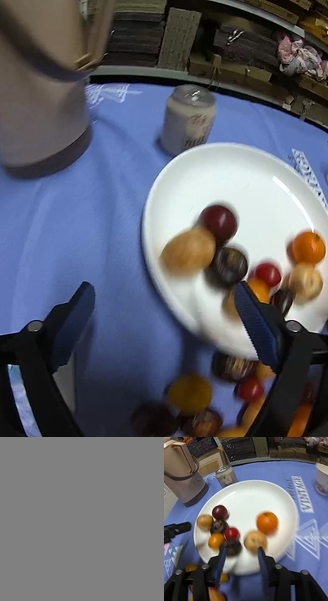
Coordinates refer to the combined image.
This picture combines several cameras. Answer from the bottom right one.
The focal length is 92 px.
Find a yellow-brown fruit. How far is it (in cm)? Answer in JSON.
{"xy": [255, 541], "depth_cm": 15.3}
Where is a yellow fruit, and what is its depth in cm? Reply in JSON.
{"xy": [205, 522], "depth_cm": 20.9}
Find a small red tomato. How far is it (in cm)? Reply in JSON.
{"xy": [232, 533], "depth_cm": 18.0}
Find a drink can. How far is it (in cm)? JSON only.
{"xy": [226, 476], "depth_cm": 25.5}
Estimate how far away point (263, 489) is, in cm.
23.9
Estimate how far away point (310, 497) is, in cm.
19.9
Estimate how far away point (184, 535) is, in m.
0.281
